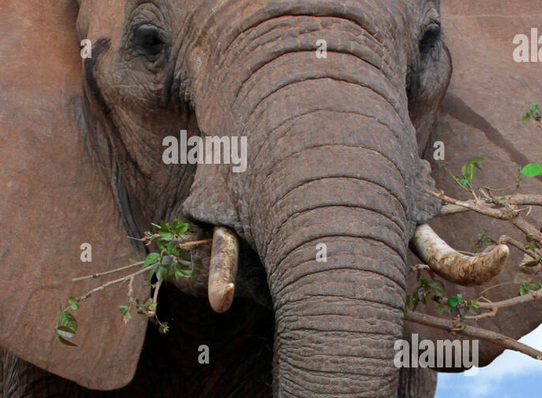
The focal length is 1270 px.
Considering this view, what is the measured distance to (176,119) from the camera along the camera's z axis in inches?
181

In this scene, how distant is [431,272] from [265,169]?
0.65m

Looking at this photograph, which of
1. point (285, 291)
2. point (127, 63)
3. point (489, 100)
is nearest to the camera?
point (285, 291)

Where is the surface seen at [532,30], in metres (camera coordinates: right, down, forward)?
(1.22, -0.79, 6.04)

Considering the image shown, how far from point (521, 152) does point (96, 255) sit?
6.44ft

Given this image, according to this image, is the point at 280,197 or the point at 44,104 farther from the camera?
the point at 44,104

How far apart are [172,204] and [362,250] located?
3.56 feet

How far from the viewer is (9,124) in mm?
4854

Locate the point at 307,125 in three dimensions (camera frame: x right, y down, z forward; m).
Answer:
(0.11, -0.23, 3.97)

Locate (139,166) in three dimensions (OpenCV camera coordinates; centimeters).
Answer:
(-49, -12, 476)

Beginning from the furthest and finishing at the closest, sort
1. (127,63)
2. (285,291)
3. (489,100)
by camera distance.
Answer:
1. (489,100)
2. (127,63)
3. (285,291)

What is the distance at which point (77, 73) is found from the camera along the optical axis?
16.5 feet

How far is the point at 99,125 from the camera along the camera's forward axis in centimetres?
486

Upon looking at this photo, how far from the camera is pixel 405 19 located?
4463 mm

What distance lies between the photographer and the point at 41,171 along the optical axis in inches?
189

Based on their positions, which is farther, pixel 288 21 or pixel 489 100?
pixel 489 100

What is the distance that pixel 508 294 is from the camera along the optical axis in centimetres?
526

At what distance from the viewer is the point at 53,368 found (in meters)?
4.63

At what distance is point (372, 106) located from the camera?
4067mm

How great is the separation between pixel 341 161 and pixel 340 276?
36 centimetres

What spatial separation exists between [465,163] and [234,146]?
5.11 feet

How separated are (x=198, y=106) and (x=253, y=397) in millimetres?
1646

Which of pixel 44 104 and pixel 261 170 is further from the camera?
pixel 44 104
